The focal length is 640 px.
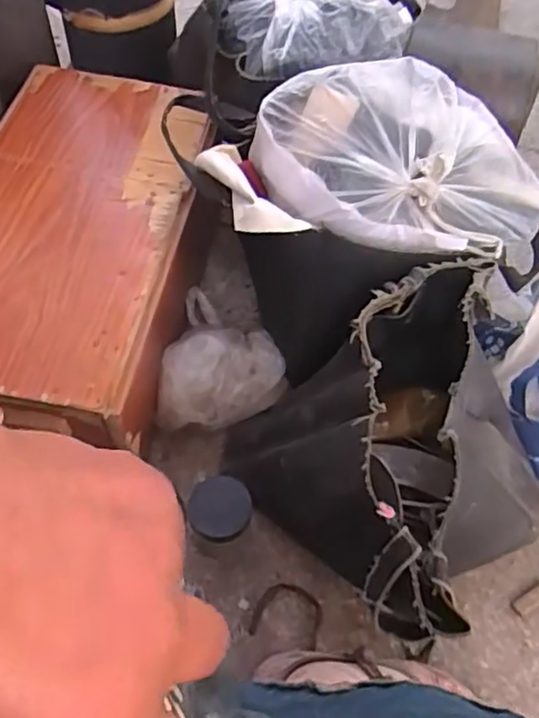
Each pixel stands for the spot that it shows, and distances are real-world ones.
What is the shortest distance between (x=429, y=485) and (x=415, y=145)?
0.353m

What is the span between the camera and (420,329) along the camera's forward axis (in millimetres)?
718

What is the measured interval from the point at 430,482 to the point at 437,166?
0.322 metres

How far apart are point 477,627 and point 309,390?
0.312 m

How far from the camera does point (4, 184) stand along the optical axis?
2.340 feet

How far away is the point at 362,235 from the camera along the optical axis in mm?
616

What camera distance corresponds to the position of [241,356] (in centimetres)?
72.8

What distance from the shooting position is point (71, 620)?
0.165 m

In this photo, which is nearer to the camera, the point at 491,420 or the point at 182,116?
the point at 491,420

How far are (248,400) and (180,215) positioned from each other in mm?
222

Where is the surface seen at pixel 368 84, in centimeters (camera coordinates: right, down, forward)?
(10.0, -27.7, 62.3)

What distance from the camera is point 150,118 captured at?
2.528 feet

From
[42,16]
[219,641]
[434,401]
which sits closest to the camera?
[219,641]

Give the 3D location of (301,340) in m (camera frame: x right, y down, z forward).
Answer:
(0.038, -0.022, 0.743)

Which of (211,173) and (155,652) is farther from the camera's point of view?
(211,173)

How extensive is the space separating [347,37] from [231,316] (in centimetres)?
37.7

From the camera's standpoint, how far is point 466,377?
0.555m

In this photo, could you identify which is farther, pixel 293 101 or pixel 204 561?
pixel 204 561

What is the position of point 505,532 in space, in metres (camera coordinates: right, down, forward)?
(0.237, 0.173, 0.637)

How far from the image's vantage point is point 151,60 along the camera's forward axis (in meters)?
0.945

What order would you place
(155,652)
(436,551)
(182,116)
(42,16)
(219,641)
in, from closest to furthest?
(155,652) → (219,641) → (436,551) → (182,116) → (42,16)

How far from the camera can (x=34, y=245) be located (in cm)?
66.6

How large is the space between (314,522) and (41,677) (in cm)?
45.1
